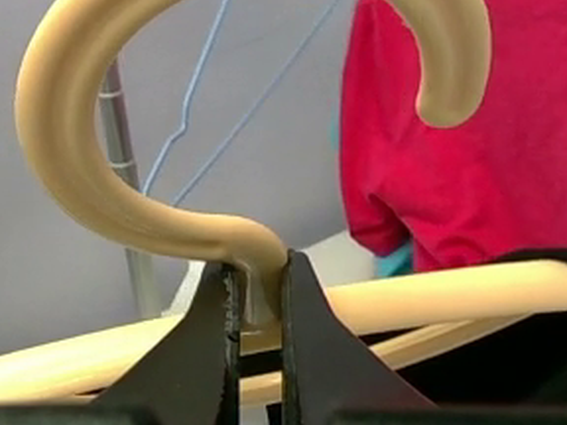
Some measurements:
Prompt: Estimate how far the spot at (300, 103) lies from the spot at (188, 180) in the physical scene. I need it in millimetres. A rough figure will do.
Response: 167 mm

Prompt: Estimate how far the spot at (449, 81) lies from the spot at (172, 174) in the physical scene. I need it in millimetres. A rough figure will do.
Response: 794 mm

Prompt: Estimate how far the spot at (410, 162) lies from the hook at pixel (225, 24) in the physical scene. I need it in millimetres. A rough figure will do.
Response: 287 mm

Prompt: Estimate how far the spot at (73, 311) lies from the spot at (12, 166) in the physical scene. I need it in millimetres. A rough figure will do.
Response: 199 mm

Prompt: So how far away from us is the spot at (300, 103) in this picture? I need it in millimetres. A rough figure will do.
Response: 939 mm

